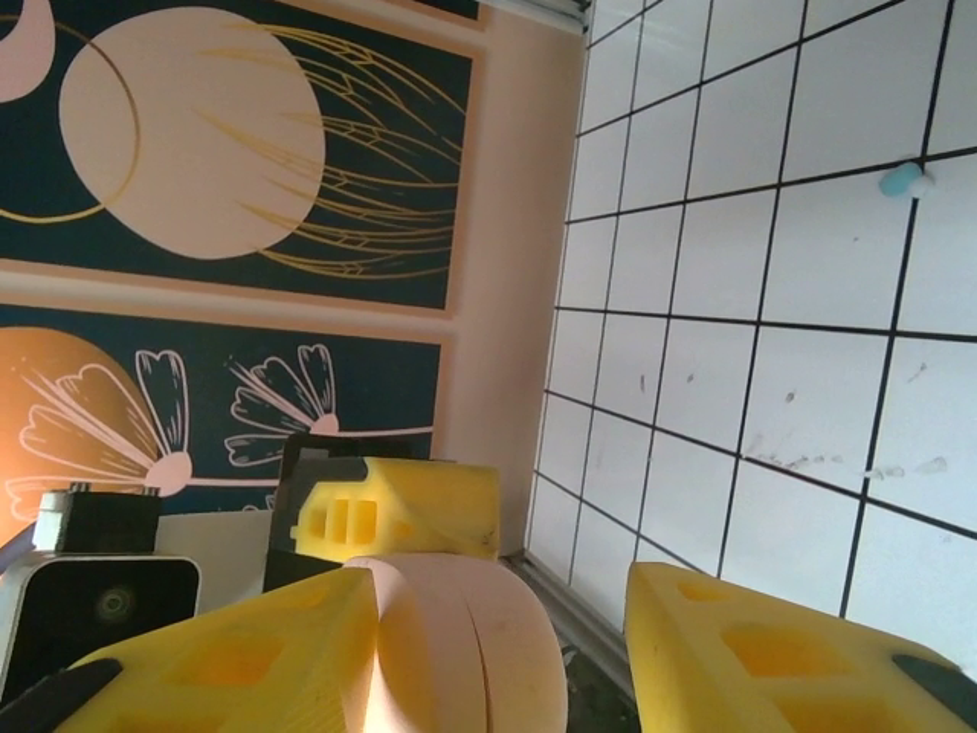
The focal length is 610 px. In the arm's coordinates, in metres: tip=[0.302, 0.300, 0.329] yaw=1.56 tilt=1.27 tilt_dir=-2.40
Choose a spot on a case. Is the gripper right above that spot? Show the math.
Case: at (443, 611)
Where the gripper would land: (501, 595)
Gap right in the picture ≈ -0.003 m
Gap up in the picture ≈ -0.002 m
Picture right, in the arm's axes = (cos(yaw), sin(yaw)) = (cos(1.56), sin(1.56)) = (0.011, 1.000)
Picture up, in the arm's axes = (-sin(yaw), cos(yaw)) = (-1.000, 0.011)
Move = gap right · picture right + gap up · picture up = -0.003 · (0.011, 1.000) + (-0.002) · (-1.000, 0.011) = (0.002, -0.003) m
New position = tip + move = (0.302, 0.300) + (0.002, -0.003) = (0.304, 0.297) m
Length of the move = √(0.002² + (-0.003)²) = 0.004 m
Lined up (within 0.02 m)? 0.004 < 0.02, so yes
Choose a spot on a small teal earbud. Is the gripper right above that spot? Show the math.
Small teal earbud: at (906, 179)
Where the gripper would land: (501, 595)
Gap right in the picture ≈ -0.081 m, ignoring height (the point only appears right of the landing spot because of the viewpoint)
Gap up in the picture ≈ 0.209 m
Picture right, in the arm's axes = (cos(yaw), sin(yaw)) = (cos(1.56), sin(1.56)) = (0.011, 1.000)
Picture up, in the arm's axes = (-sin(yaw), cos(yaw)) = (-1.000, 0.011)
Move = gap right · picture right + gap up · picture up = -0.081 · (0.011, 1.000) + 0.209 · (-1.000, 0.011) = (-0.210, -0.079) m
New position = tip + move = (0.302, 0.300) + (-0.210, -0.079) = (0.092, 0.221) m
Length of the move = √((-0.210)² + (-0.079)²) = 0.224 m
Lined up (within 0.02 m)? 0.224 ≥ 0.02, so no
